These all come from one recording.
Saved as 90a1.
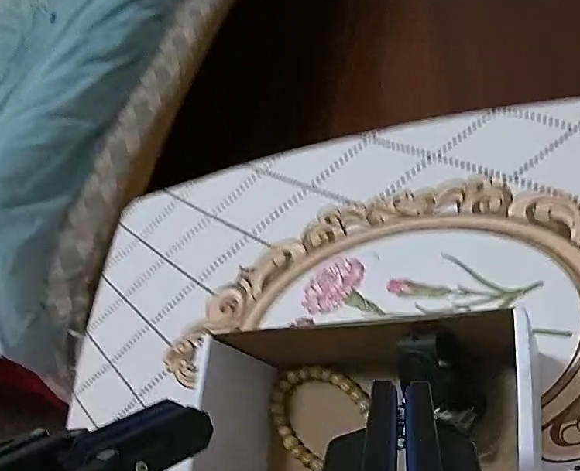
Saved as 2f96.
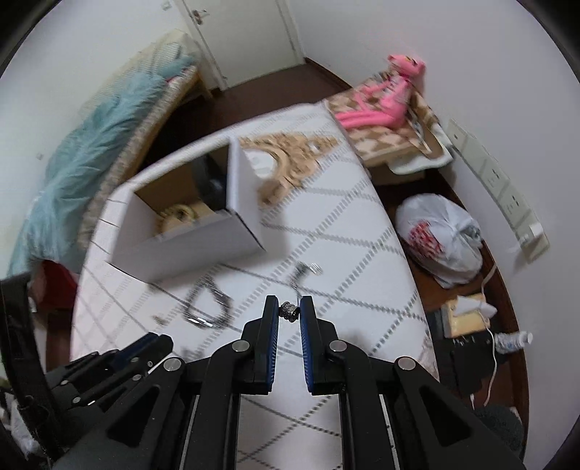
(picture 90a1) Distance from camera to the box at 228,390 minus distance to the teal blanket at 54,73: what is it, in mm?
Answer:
approximately -384 millimeters
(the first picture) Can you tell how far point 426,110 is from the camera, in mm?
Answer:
approximately 1005 millimeters
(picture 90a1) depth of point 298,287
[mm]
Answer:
approximately 351 millimeters
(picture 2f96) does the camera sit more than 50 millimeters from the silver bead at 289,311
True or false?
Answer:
true
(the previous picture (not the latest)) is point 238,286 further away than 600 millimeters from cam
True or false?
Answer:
false
